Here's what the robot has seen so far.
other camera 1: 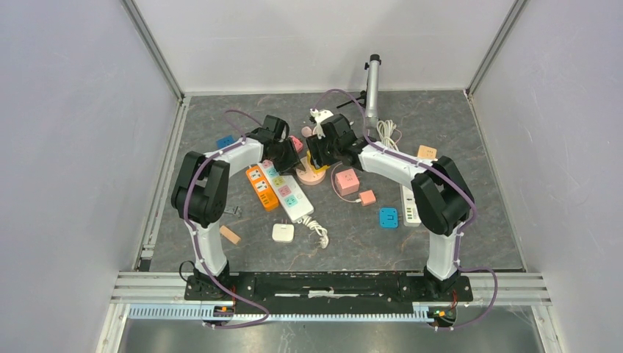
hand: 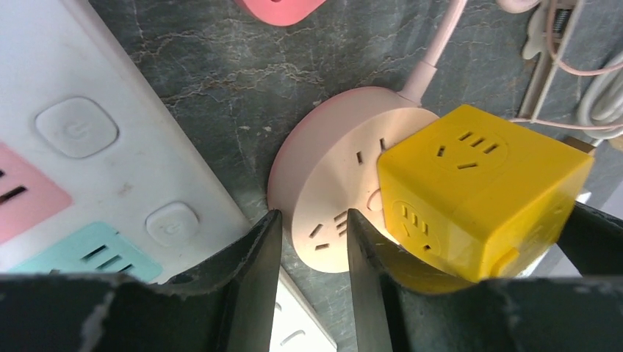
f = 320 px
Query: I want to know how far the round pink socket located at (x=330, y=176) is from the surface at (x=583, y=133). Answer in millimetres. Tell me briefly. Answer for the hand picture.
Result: 324 millimetres or so.
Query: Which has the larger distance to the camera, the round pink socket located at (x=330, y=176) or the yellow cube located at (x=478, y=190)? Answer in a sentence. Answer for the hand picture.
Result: The round pink socket is the farther one.
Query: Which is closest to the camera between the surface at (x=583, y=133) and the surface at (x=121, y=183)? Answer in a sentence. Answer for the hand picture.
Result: The surface at (x=121, y=183) sits closer.
